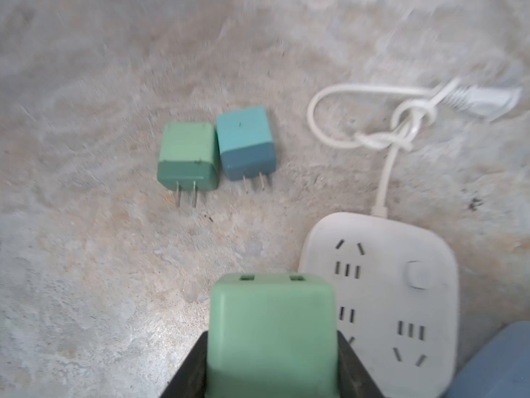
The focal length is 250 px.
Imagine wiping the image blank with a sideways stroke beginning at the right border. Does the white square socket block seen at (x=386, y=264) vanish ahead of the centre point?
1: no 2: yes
2: yes

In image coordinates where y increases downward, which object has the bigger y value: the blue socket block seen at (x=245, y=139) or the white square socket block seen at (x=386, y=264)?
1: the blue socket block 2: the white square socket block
2: the white square socket block

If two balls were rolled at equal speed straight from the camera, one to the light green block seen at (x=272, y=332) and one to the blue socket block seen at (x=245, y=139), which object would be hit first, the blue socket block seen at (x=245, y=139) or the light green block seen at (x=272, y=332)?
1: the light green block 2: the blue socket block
1: the light green block

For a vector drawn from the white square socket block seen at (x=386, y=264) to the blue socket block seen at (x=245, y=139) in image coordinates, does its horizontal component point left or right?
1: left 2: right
1: left

